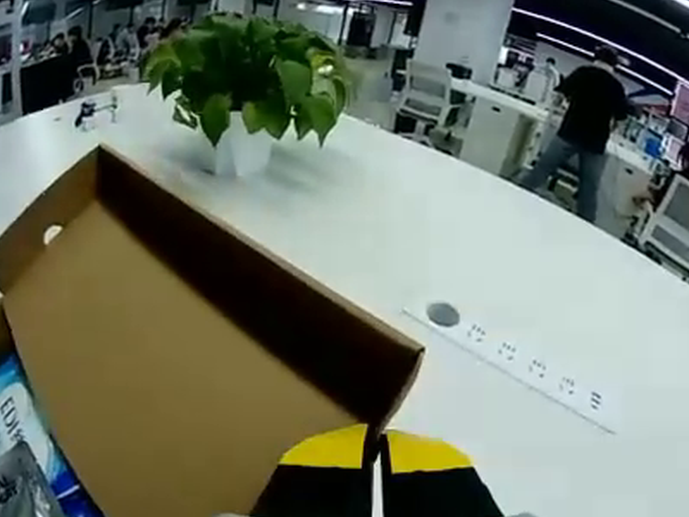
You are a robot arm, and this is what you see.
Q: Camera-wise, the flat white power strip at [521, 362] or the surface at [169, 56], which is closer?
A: the flat white power strip at [521, 362]
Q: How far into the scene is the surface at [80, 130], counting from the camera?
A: approximately 31.6 inches
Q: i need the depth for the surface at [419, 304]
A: approximately 16.6 inches
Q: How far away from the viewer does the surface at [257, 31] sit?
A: approximately 18.2 inches
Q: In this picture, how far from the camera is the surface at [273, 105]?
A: approximately 20.7 inches
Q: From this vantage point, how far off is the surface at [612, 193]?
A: approximately 84.7 inches
